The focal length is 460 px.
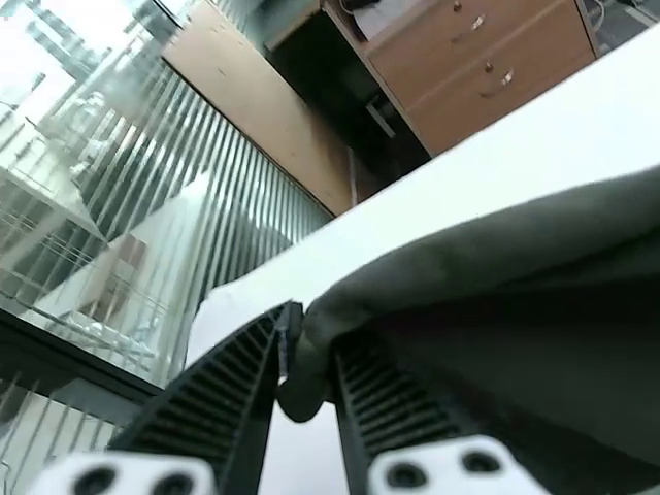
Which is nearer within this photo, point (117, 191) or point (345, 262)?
point (345, 262)

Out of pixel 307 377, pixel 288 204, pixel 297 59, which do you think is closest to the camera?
pixel 307 377

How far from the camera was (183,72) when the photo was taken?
1144mm

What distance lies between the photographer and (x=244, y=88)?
1.350 metres

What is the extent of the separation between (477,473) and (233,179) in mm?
1126

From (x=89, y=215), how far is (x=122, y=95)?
13.55 inches

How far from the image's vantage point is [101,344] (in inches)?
27.02

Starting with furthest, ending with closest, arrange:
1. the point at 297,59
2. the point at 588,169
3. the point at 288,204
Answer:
the point at 297,59, the point at 288,204, the point at 588,169

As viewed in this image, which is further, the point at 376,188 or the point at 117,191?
the point at 376,188

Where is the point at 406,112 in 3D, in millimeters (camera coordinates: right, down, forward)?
(234, -410, 1406)

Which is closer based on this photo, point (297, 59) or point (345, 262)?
point (345, 262)

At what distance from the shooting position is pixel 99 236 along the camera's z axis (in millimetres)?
779

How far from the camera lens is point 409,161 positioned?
6.605ft

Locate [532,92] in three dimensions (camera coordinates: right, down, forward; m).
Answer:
(0.596, -0.459, 1.372)

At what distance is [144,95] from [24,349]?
69.1cm

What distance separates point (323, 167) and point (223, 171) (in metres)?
0.490

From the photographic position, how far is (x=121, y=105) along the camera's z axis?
97.8 centimetres

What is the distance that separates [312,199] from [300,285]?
80.8 cm

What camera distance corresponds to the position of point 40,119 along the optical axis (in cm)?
81.2

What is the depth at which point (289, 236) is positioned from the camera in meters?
1.227

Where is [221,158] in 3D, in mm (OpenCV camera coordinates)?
(-268, -224, 1154)

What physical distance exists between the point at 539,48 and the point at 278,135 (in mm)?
775

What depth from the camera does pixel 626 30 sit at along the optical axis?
155.0 centimetres
